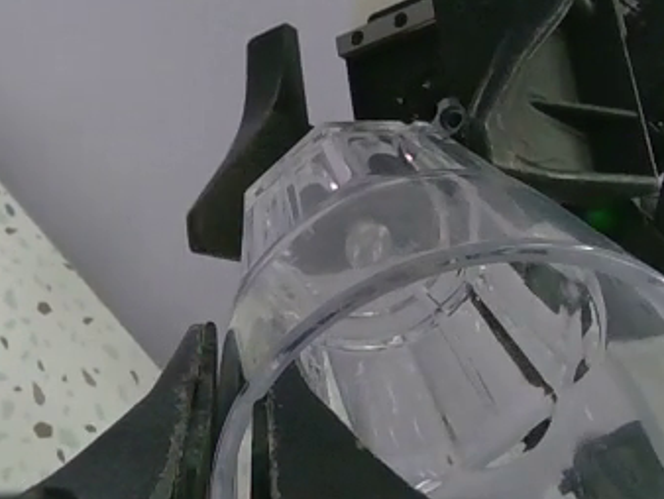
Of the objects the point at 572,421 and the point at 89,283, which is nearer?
the point at 572,421

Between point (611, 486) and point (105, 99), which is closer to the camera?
point (611, 486)

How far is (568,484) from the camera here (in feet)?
0.52

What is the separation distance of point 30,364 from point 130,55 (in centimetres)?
33.1

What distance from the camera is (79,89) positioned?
80.0 centimetres

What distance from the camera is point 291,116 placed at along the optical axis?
0.29 meters

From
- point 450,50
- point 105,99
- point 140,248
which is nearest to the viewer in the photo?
point 450,50

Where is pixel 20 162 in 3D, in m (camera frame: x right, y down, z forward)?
(-0.347, -0.097, 0.830)

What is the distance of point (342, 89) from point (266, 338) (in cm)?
68.2

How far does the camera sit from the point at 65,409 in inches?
26.75

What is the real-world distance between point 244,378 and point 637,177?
6.10 inches

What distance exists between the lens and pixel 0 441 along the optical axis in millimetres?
594

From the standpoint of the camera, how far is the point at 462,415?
0.17 m

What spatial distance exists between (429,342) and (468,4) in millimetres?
144

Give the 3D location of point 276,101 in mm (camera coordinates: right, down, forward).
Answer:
(-21, -56, 286)

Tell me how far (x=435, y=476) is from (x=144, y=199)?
2.337ft

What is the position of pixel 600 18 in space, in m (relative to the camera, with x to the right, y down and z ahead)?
(0.084, -0.072, 0.240)

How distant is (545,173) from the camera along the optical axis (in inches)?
7.76

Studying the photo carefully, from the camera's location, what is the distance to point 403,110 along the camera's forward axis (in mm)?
299

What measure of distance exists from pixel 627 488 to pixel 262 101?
0.19 meters

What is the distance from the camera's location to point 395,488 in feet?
0.25

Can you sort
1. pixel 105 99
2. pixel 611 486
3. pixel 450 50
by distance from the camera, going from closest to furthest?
pixel 611 486, pixel 450 50, pixel 105 99

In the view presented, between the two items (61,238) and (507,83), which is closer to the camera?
(507,83)
